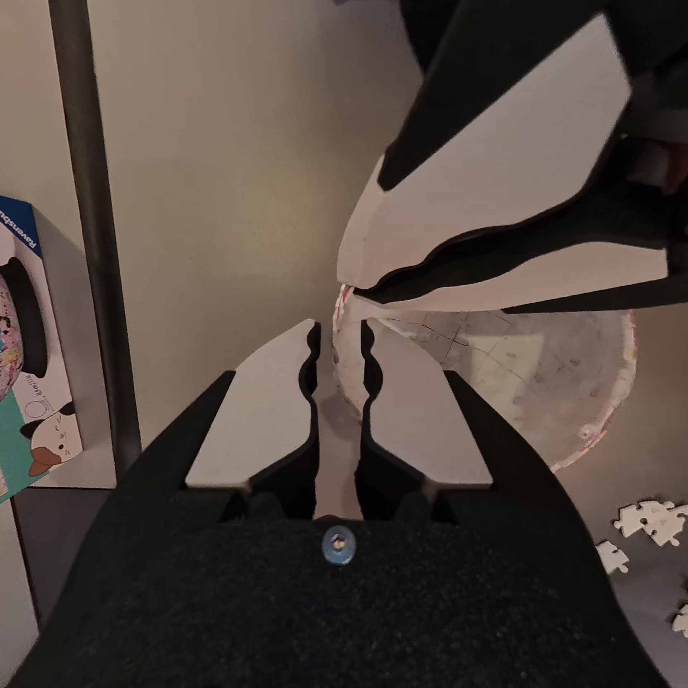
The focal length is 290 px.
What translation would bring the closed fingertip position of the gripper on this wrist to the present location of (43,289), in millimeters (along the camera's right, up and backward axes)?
(-217, 30, -66)

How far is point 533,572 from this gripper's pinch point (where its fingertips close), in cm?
11.2

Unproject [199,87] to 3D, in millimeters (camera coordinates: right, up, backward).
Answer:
(-94, 167, -188)

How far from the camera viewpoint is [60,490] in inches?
9.65

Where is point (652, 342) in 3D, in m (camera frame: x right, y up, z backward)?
(0.230, 0.001, -0.215)

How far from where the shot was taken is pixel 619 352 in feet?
0.325

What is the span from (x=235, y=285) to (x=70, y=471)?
0.214m

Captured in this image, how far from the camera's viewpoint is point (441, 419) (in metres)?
0.077

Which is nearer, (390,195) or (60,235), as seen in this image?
(390,195)

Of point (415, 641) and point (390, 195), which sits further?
point (390, 195)

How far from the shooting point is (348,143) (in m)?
0.194

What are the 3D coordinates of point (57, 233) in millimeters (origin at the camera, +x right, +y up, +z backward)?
(-204, 79, -206)

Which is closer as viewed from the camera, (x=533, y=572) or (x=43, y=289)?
(x=533, y=572)

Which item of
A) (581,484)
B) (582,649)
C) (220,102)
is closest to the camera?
(582,649)

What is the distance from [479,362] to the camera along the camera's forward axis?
183 mm

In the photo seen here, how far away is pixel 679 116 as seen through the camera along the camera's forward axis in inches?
2.22

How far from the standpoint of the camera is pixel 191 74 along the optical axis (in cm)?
18.7

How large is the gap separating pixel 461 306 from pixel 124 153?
0.794 ft

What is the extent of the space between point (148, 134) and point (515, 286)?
0.804ft

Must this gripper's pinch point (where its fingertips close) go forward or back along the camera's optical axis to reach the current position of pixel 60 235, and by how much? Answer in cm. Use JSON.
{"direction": "forward", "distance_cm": 6.3}

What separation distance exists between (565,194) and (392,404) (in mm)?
61

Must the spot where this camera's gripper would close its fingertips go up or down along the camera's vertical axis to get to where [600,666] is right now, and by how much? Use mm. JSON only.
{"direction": "down", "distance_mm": 52}

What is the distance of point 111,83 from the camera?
188 millimetres

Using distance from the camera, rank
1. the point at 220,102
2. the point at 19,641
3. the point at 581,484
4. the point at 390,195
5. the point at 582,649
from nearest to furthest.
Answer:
the point at 582,649 < the point at 390,195 < the point at 220,102 < the point at 581,484 < the point at 19,641

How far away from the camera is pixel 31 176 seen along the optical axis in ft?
0.653

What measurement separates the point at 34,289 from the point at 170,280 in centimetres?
9.1

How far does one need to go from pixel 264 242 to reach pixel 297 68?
0.110 metres
